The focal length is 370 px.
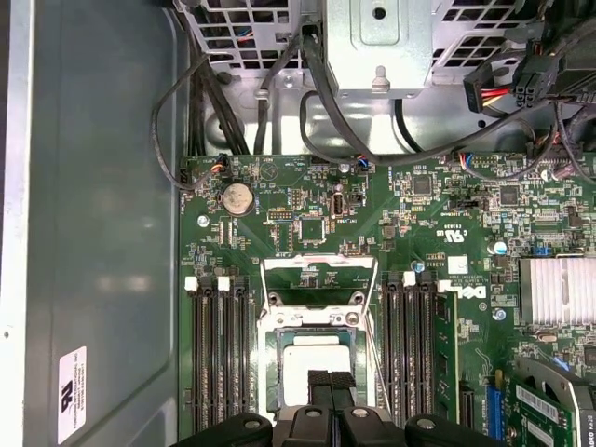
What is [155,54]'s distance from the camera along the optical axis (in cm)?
21.5

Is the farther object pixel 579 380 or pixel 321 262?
pixel 321 262

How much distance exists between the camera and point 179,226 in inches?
9.76

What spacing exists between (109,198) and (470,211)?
0.215 meters

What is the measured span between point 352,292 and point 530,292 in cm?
11.2

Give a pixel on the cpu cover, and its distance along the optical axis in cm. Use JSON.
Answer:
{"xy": [317, 264], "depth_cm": 24.5}

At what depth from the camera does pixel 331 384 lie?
13.5cm

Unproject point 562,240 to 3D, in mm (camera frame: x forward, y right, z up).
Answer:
(242, 176, -8)

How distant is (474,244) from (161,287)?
0.664ft

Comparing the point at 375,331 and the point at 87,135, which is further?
the point at 375,331

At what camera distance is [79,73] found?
139 millimetres

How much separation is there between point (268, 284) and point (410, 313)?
9.4 centimetres

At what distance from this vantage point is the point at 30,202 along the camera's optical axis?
100mm

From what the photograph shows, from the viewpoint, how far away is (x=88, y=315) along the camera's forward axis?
0.478ft

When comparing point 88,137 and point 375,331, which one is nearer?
point 88,137

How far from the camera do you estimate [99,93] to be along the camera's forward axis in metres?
0.154

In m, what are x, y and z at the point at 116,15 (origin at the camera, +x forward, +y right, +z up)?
(0.169, -0.084, 0.099)

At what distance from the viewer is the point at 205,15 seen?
197 millimetres
